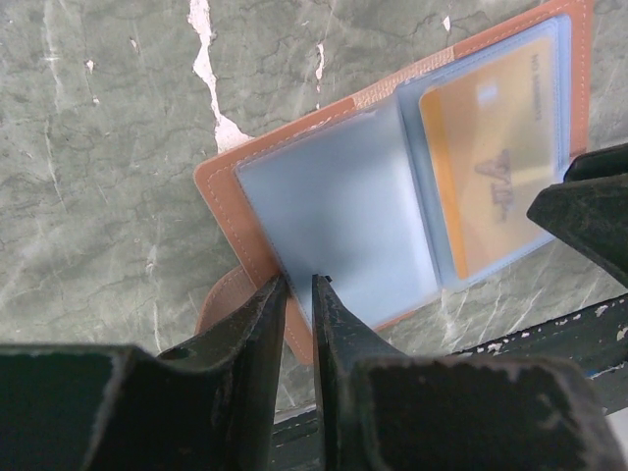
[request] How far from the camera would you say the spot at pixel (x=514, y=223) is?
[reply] About 0.171 meters
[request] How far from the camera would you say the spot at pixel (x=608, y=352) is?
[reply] About 0.266 meters
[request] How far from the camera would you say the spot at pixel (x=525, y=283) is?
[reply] About 0.207 meters
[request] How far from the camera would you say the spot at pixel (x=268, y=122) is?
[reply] About 0.128 meters
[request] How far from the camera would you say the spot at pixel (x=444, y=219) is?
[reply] About 0.158 meters
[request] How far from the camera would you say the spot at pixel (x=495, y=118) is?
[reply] About 0.146 meters
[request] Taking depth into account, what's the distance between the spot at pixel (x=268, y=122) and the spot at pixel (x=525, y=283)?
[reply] About 0.165 meters
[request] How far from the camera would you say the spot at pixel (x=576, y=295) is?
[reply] About 0.228 meters
